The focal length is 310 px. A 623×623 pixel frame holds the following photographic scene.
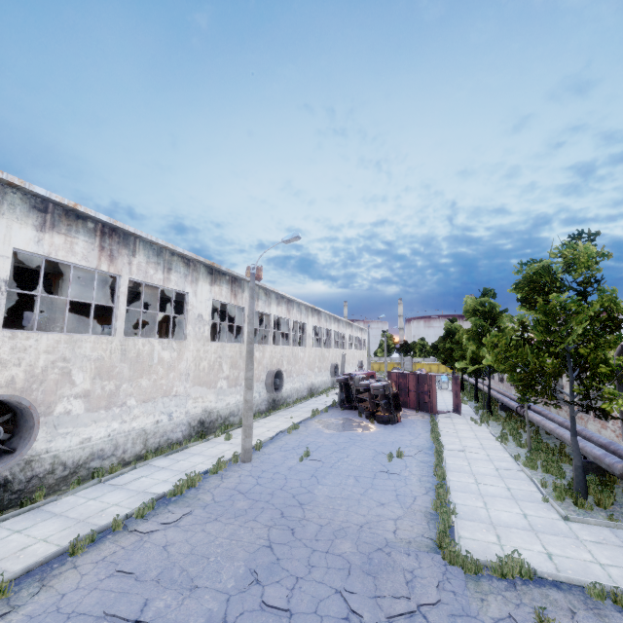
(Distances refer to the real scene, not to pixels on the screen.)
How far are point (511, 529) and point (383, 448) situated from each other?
299 inches

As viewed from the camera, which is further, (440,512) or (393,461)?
(393,461)

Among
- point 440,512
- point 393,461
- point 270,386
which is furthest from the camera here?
point 270,386

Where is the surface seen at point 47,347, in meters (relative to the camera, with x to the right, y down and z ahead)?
(-8.99, 1.21, 10.60)

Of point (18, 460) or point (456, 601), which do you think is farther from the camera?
point (18, 460)

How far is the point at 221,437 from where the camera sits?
58.0 feet

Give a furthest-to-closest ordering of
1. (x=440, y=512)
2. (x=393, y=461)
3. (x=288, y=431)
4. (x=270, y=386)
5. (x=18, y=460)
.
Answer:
(x=270, y=386) > (x=288, y=431) > (x=393, y=461) > (x=18, y=460) > (x=440, y=512)

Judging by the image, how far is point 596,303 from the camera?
35.6 feet

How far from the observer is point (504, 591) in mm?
6379

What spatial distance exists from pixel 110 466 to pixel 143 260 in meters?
8.72

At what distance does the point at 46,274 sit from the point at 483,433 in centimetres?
2697

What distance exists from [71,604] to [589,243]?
55.3 ft

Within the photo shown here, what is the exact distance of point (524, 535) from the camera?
834cm

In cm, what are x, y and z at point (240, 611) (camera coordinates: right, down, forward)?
(-132, 561, 582)

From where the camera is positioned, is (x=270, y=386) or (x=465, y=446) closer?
(x=465, y=446)

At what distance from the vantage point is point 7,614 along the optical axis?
5.71 m

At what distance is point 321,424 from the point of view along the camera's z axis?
68.9 feet

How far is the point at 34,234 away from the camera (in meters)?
10.4

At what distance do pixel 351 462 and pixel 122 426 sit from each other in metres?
9.94

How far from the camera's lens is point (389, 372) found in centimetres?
2944

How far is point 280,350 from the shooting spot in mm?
27656

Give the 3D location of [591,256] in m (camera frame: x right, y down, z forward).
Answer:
(9.85, -1.94, 10.96)

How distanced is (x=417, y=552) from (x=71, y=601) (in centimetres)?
740
